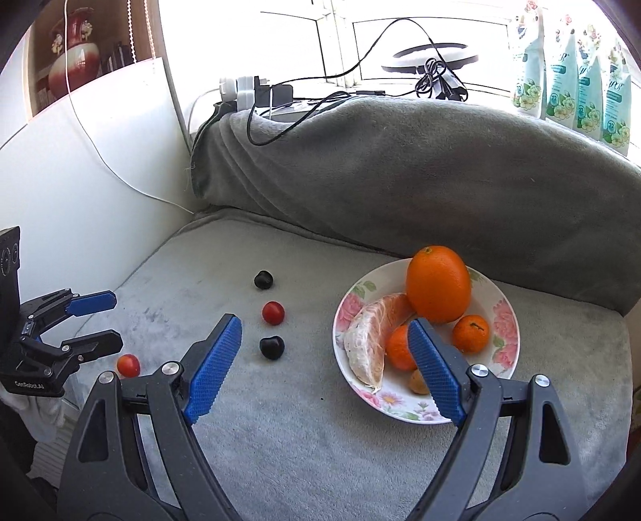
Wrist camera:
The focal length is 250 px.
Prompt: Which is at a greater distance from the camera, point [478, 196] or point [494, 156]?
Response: Point [478, 196], by depth.

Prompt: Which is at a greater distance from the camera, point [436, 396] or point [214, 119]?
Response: Point [214, 119], by depth.

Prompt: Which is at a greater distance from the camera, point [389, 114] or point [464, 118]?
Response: Point [389, 114], by depth.

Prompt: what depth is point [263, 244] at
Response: It's roughly 386 mm from the lens.

